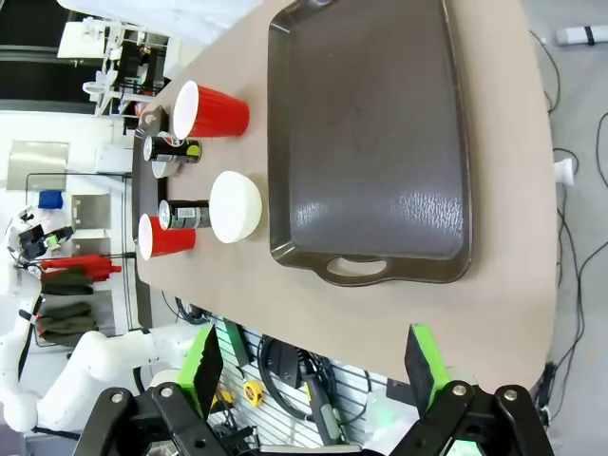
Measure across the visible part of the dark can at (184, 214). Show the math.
Actual size ~ 4.8 cm
Opposite edges: (184, 200), (184, 228)
Size in the image = 228 - 200 = 28 px
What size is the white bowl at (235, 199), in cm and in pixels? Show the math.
Actual size ~ 10.5 cm
Opposite edges: (235, 172), (235, 241)
Size in the image = 241 - 172 = 69 px
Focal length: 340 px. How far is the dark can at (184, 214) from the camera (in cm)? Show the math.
Depth = focal length * actual size / size in the image = 340 * 4.8 / 28 = 58.3 cm
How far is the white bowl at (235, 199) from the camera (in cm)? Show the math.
Depth = focal length * actual size / size in the image = 340 * 10.5 / 69 = 51.7 cm
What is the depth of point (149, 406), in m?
0.091
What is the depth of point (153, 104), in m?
0.967
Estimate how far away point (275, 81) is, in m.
0.475
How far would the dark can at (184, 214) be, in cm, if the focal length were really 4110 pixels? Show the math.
Depth = focal length * actual size / size in the image = 4110 * 4.8 / 28 = 704.6 cm
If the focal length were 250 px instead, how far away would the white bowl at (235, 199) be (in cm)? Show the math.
Depth = focal length * actual size / size in the image = 250 * 10.5 / 69 = 38.0 cm
